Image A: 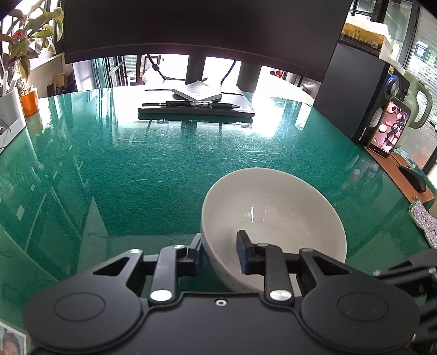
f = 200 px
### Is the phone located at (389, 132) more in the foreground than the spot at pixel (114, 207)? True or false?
False.

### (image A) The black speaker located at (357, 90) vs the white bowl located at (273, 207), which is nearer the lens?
white bowl

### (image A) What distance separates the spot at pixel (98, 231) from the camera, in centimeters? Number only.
15.9

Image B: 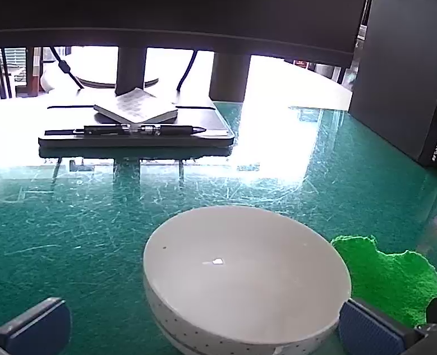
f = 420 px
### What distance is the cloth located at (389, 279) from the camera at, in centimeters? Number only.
27.5

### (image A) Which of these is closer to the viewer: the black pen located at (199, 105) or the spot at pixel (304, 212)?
spot at pixel (304, 212)

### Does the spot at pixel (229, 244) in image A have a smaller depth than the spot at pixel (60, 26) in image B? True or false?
True.

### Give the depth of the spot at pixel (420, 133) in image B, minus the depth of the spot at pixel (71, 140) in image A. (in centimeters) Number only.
29.1

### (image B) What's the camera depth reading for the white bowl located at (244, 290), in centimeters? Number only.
21.8

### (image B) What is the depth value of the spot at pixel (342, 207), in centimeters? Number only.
39.7

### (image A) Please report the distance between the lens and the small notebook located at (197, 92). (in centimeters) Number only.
38.0

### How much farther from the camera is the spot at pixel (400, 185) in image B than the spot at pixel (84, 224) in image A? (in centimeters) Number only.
30.6

